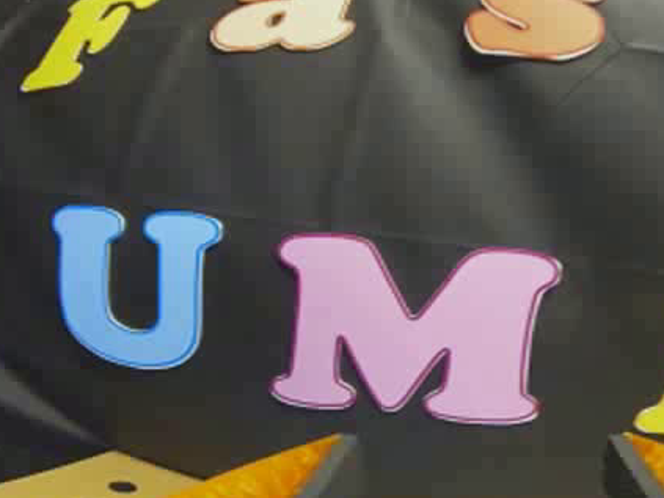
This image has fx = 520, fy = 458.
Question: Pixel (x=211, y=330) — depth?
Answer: 30.6 inches.

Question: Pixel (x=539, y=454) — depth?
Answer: 25.2 inches.

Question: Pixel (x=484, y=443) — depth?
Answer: 26.0 inches.

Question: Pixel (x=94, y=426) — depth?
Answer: 33.1 inches.

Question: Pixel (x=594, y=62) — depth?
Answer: 23.5 inches.

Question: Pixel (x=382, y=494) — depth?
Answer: 28.0 inches.

